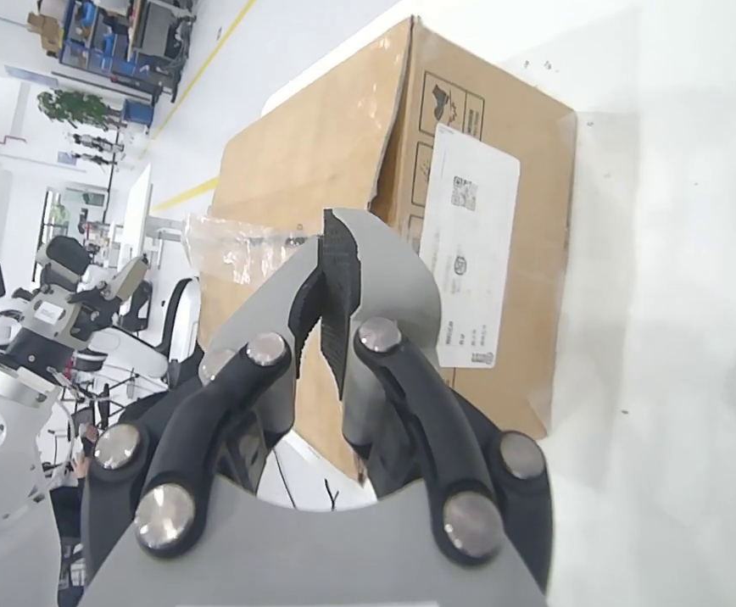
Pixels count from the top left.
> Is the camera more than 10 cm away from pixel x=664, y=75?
Yes.
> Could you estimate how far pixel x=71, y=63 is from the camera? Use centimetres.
Approximately 426.6 cm.
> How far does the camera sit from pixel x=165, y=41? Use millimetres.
Approximately 4371 mm.
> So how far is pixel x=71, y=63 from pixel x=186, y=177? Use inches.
Approximately 101.4 in.
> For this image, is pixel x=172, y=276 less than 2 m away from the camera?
No.
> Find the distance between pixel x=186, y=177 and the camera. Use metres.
Approximately 3.788 m.
